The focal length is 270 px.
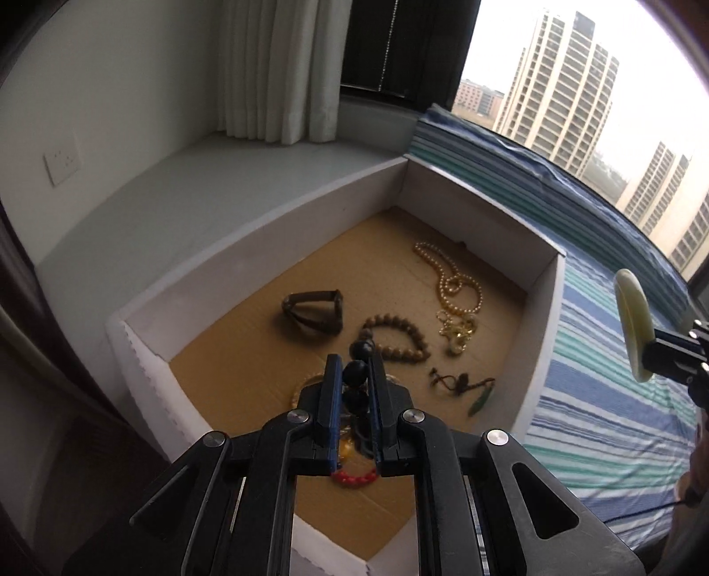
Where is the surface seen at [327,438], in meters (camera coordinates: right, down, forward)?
(-0.007, 0.042, 0.071)

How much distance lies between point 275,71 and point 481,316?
0.671m

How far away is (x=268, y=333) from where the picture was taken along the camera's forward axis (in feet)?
0.940

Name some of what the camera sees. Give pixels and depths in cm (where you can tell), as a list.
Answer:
- bangle (632,326)
- white curtain (275,71): 46.8 cm
- grey ledge (266,177): 50.0 cm
- green pendant (465,386): 27.2 cm
- brown bead bracelet (397,337)
- pearl necklace (448,277)

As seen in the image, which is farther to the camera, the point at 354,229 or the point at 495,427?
the point at 354,229

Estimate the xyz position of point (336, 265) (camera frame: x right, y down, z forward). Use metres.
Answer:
(-0.020, -0.037, 0.363)

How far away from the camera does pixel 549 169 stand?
51.4 cm

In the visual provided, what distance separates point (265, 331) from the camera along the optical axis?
28.8cm

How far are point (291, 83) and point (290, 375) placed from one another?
0.621 m

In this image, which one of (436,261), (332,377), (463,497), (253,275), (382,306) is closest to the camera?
(463,497)

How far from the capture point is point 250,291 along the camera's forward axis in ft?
1.006

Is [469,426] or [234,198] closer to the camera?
[469,426]

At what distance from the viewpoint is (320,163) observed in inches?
22.21

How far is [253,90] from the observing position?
1.700 feet

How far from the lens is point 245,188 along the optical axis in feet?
1.540

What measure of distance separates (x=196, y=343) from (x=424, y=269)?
31.3 centimetres

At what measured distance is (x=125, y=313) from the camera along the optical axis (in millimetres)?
171

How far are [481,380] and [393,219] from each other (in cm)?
29.1
